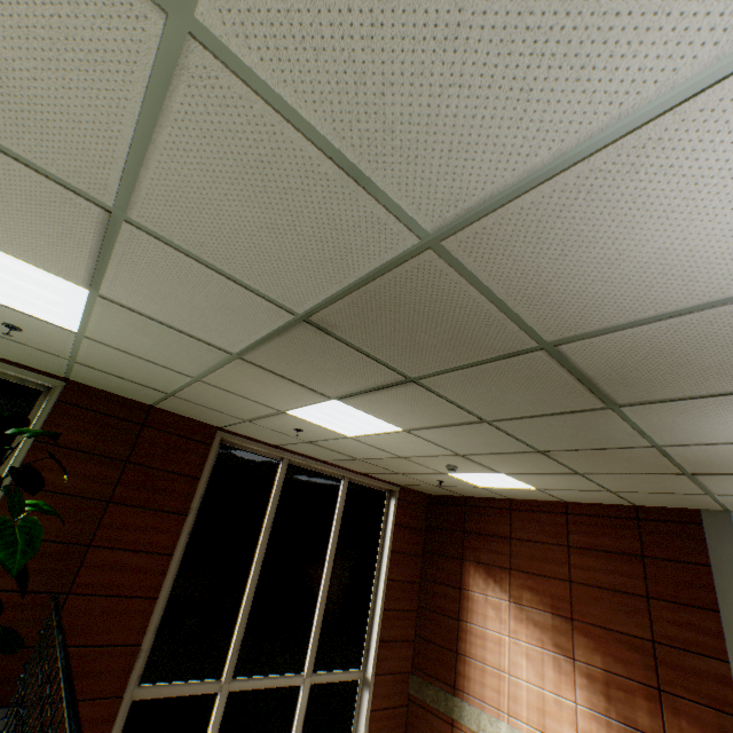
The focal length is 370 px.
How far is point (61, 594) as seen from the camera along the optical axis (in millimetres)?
4145

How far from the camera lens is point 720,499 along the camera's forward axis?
14.3ft

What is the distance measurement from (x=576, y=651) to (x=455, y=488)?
2.82m

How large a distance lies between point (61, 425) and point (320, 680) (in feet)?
18.2

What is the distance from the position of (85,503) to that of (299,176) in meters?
5.03

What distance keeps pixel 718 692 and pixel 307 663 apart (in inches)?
212

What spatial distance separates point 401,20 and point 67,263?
223cm

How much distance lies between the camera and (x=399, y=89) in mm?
1011

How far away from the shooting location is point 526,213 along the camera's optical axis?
1.29 metres

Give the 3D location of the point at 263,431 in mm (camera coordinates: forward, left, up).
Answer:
(5352, 1497, -945)

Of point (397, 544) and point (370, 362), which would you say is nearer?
point (370, 362)

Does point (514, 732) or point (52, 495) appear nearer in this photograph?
point (52, 495)

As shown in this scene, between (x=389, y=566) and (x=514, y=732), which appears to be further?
(x=389, y=566)

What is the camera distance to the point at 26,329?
323 centimetres

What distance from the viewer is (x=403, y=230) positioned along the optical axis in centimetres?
146

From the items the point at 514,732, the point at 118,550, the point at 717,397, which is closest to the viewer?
the point at 717,397

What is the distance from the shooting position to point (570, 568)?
19.0 ft

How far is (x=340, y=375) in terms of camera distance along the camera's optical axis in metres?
2.93

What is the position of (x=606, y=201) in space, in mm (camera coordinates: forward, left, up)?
(1199, -785, 542)

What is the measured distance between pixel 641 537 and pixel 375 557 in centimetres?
449

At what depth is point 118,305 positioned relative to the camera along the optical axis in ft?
8.21

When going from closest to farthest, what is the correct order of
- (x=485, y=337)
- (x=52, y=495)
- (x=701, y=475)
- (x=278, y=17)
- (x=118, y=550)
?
(x=278, y=17), (x=485, y=337), (x=701, y=475), (x=52, y=495), (x=118, y=550)

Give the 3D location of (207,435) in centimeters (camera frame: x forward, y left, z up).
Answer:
(554, 240, -105)
